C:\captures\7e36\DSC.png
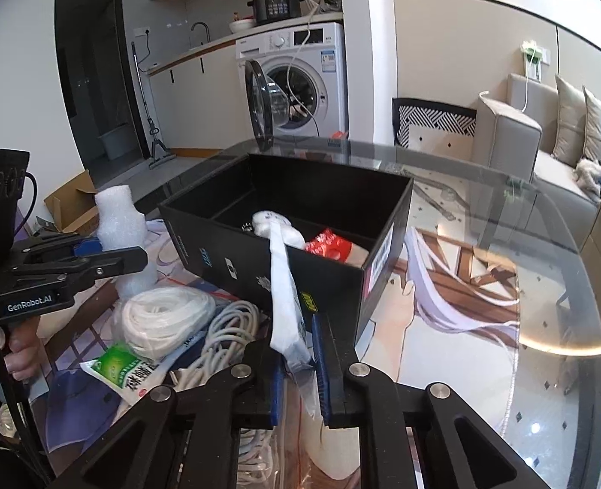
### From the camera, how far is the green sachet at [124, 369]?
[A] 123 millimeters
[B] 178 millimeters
[A]

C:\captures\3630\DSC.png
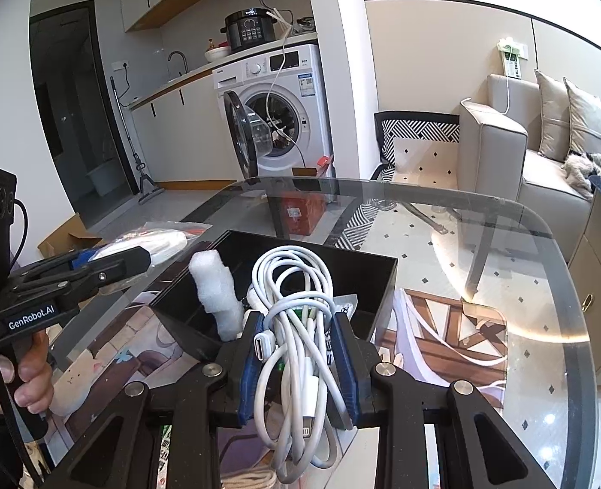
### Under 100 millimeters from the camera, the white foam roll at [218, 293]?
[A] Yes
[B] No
[B]

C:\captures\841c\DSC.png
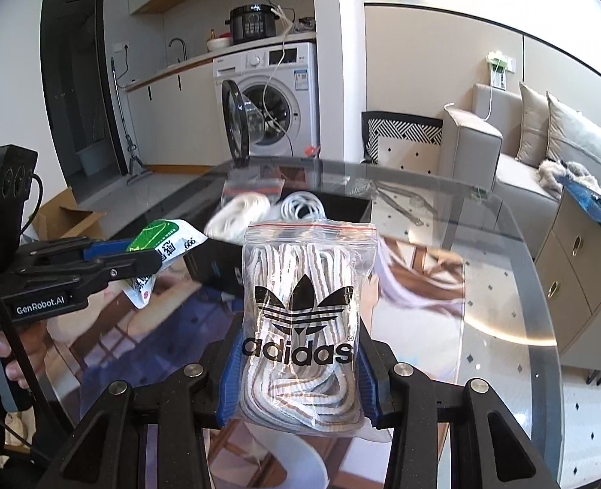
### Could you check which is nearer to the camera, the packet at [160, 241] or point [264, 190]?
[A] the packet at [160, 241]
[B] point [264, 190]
[A]

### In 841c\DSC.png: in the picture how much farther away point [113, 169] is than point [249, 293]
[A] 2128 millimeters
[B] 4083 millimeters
[A]

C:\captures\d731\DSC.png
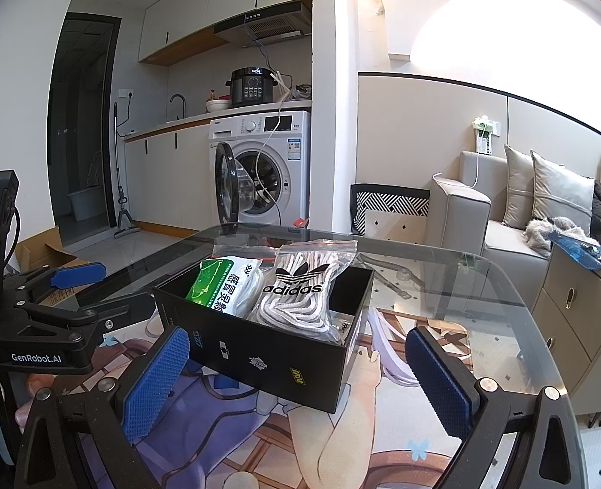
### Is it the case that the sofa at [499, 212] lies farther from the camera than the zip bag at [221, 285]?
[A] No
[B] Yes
[B]

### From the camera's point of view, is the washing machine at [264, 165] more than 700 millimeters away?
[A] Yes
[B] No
[A]

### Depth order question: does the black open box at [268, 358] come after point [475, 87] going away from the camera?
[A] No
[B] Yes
[A]

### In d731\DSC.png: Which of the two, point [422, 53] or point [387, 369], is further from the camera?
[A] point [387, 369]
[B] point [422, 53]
[B]

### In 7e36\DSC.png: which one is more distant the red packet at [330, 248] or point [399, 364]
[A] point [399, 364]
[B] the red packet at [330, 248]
[B]

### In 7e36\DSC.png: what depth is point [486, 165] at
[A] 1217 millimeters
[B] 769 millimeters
[B]

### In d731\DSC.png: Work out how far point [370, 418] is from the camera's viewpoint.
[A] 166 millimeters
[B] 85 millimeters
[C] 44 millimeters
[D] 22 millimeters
[A]

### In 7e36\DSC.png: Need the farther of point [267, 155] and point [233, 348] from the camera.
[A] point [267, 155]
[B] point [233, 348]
[A]

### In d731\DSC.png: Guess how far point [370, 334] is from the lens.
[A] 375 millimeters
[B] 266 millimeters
[B]

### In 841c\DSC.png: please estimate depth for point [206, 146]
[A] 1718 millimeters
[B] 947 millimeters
[A]

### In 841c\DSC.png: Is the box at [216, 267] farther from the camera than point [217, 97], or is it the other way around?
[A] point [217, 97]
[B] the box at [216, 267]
[A]

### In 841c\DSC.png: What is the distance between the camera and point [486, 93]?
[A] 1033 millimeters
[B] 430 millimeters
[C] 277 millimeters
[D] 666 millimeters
[A]

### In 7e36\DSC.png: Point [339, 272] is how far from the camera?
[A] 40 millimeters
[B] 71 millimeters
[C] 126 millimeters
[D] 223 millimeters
[C]

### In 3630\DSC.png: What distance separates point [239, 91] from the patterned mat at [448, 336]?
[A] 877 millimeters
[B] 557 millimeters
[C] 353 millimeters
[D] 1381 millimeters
[D]

